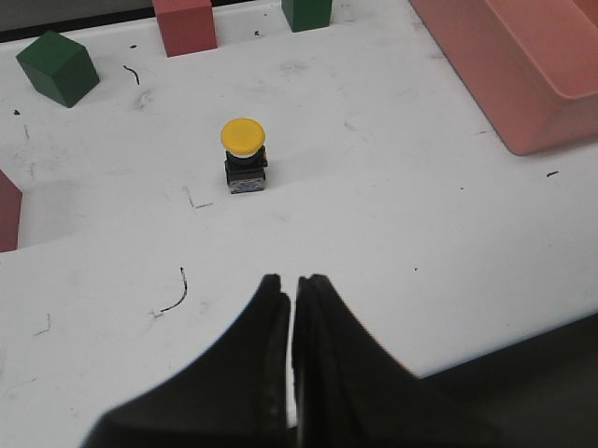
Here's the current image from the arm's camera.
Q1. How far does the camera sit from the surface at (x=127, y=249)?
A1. 410 mm

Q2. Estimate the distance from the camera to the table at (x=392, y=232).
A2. 436 mm

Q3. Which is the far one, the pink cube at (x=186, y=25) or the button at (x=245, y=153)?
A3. the pink cube

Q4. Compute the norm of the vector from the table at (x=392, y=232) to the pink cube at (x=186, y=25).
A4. 312 mm

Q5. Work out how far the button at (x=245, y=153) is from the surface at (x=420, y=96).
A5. 241 mm

